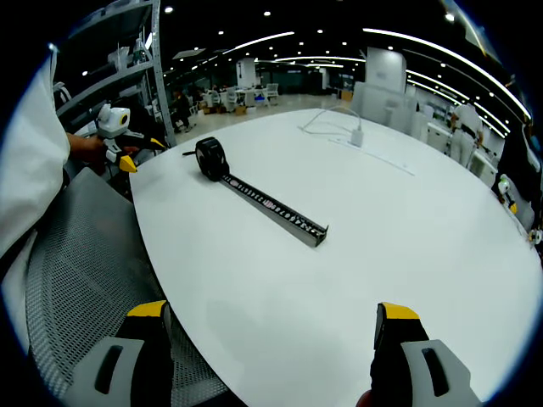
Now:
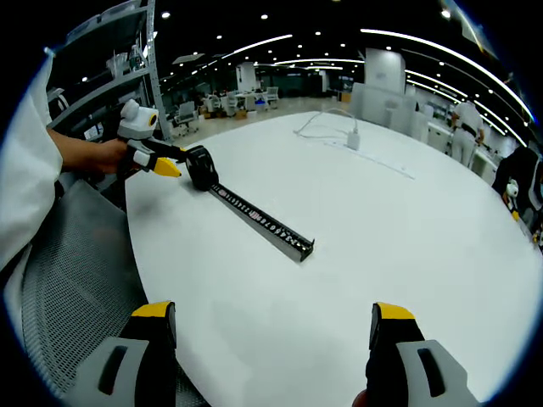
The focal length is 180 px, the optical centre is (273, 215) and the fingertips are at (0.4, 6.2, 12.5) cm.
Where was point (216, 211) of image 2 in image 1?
[228, 200]
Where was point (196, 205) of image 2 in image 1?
[207, 195]
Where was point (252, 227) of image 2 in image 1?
[266, 215]
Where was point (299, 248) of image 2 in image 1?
[314, 234]
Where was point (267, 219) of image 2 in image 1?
[282, 207]
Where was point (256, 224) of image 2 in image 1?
[271, 212]
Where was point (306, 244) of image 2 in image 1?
[320, 231]
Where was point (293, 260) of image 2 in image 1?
[307, 245]
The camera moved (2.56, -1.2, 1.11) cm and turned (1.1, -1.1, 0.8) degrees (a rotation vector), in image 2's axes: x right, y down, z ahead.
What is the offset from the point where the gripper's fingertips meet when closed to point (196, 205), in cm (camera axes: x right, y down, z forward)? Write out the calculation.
Match in image 1: (207, 195)
Lens distortion: too large to triangulate
Depth by eye ≈ 30.5 cm
Right of the camera ≈ -14.0 cm
Down from the camera ≈ -1.8 cm
Offset = (right, down, depth) - fingertips = (-14.0, -1.8, 30.5) - (0.4, 6.2, 12.5) = (-14.4, -8.0, 18.0) cm
Between the fingers? no
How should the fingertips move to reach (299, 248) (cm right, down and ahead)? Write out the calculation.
Match in image 1: (314, 234)
Lens distortion: small
Without the rotation = (314, 234) rotated by (-1.1, 1.1, -0.8) degrees = (318, 237)
Disparity in x = 318 - 299 = 19 px
Pixels from centre = 318 - 273 = 45 px
Depth = (focal length × move right - pixels from centre × move ahead) / disparity = (180 × 2.56 - 45 × 1.11) / 19 = (460.8 - 49.95) / 19 = 410.85 / 19 = 21.6 cm
Right of the camera = (x - centre x) × depth / focal length = (299 - 273) × 21.6 / 180 = 3.1 cm
Down from the camera = (y - centre y) × depth / focal length = (248 - 215) × 21.6 / 180 = 4.0 cm
Offset = (right, down, depth) - fingertips = (3.1, 4.0, 21.6) - (0.4, 6.2, 12.5) = (2.7, -2.2, 9.1) cm
Between the fingers? no
